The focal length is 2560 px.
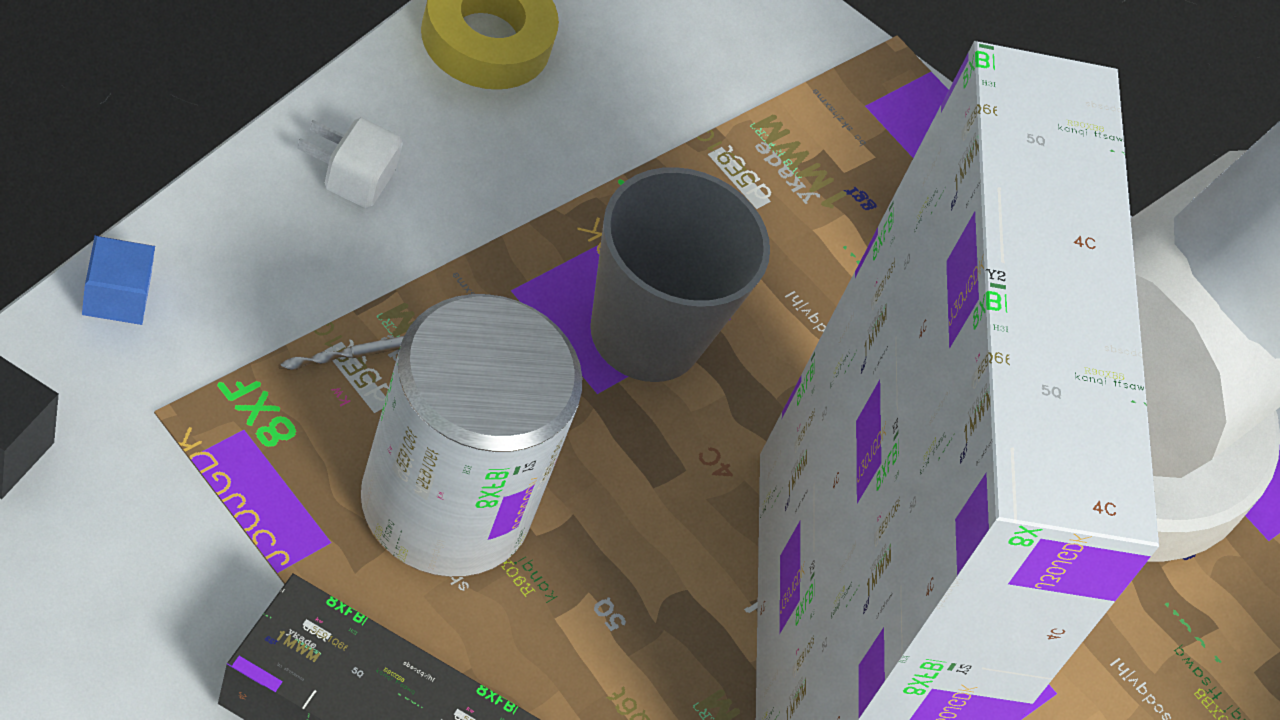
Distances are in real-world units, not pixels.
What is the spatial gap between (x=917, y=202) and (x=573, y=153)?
30.1 cm

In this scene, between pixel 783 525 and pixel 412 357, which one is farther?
pixel 783 525

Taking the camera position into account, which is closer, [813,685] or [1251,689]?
[813,685]

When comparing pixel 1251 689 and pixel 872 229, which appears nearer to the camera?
pixel 1251 689

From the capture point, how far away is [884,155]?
1269 mm

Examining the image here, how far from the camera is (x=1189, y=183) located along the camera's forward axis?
1123mm

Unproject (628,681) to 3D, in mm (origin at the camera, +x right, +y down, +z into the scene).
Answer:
(-5, 134, 1072)

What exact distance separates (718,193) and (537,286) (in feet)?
0.325

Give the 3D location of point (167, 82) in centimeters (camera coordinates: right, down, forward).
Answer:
(-38.0, -22.3, 206.3)

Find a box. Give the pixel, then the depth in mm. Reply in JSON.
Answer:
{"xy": [966, 421], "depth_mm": 854}

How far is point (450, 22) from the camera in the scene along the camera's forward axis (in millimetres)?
1228

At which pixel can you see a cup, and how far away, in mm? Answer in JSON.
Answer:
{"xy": [677, 257], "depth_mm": 1168}

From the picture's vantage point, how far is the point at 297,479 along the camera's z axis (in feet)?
3.572

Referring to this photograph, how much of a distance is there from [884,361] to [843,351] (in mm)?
65

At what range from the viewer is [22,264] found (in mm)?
1935

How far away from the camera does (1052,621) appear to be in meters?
0.858

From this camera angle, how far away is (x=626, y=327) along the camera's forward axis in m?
1.125

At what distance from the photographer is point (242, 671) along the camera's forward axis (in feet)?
3.256

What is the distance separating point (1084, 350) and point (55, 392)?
43.0 cm
